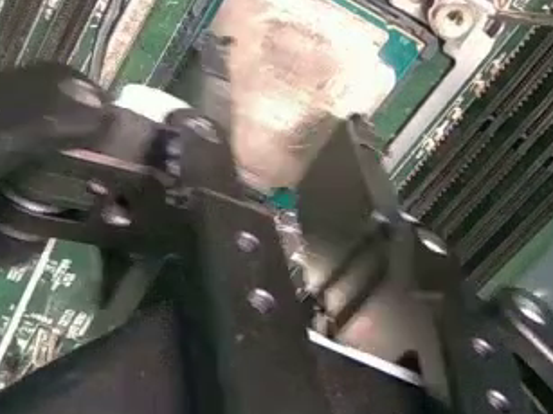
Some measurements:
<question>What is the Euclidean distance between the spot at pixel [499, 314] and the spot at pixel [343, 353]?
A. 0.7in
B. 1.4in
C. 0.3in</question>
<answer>B</answer>
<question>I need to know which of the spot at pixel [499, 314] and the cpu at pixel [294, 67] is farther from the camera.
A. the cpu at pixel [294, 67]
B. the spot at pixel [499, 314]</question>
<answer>A</answer>
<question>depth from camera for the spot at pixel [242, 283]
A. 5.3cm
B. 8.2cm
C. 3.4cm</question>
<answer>B</answer>
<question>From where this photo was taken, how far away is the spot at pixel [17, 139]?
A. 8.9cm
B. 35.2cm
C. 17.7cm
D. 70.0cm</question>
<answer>A</answer>
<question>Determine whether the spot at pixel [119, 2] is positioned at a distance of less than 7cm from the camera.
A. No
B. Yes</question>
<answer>A</answer>
